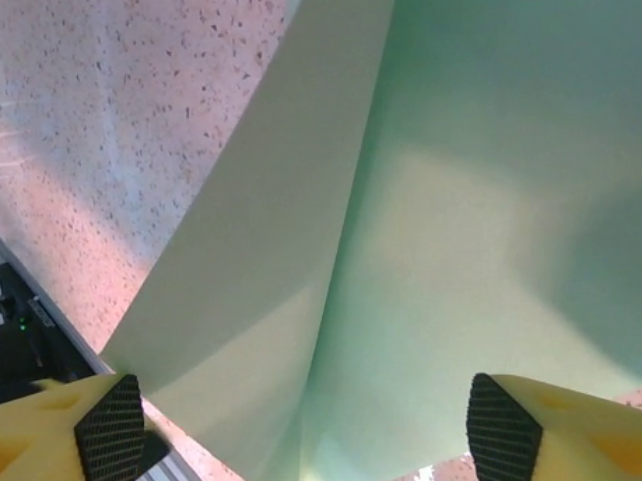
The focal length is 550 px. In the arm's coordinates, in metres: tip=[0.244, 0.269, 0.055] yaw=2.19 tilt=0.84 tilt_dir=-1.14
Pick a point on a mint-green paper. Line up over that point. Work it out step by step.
Mint-green paper: at (516, 239)
Spot straight below the gripper: (464, 301)
Error right in the picture ≈ 0.011 m
Error up in the picture ≈ 0.018 m
Picture right, in the arm's axes = (cos(yaw), sin(yaw)) = (cos(2.19), sin(2.19)) = (-0.580, 0.814)
Picture up, in the arm's axes = (-sin(yaw), cos(yaw)) = (-0.814, -0.580)
Move = error right · picture right + error up · picture up = 0.011 · (-0.580, 0.814) + 0.018 · (-0.814, -0.580) = (-0.021, -0.001) m
New position = tip + move = (0.244, 0.269) + (-0.021, -0.001) = (0.223, 0.268) m
Distance to move = √((-0.021)² + (-0.001)²) = 0.021 m
Lined up before moving (within 0.02 m)? 0.021 ≥ 0.02, so no
